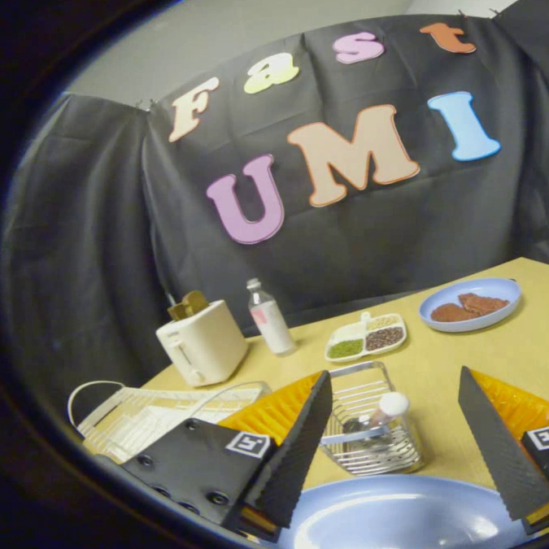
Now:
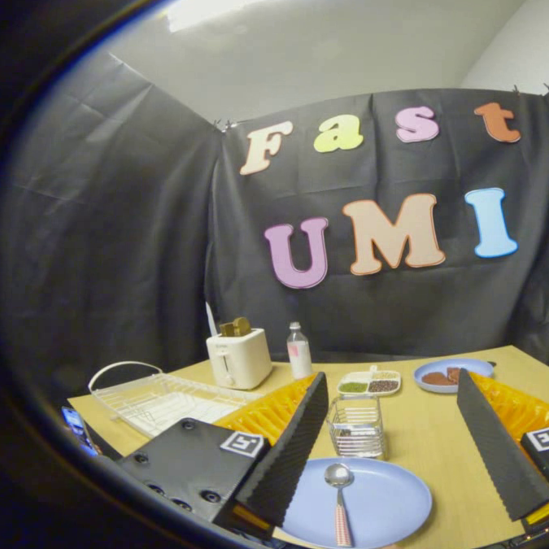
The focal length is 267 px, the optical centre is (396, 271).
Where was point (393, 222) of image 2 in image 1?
[349, 140]
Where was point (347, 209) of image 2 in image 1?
[292, 137]
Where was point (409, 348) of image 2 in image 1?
[403, 282]
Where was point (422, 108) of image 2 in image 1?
[361, 34]
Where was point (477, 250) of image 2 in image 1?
[455, 154]
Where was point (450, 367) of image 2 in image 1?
[462, 293]
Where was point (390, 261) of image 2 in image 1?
[356, 183]
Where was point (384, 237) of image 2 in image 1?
[342, 158]
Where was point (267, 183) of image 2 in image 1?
[199, 140]
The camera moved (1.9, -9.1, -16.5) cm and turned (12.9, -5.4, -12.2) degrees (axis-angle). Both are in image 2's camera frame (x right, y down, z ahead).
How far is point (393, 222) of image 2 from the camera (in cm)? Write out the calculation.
Match in image 1: (349, 140)
Lens distortion: too large to triangulate
Depth: about 99.7 cm
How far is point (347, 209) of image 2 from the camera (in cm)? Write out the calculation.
Match in image 1: (292, 137)
Lens distortion: too large to triangulate
Depth: about 100.8 cm
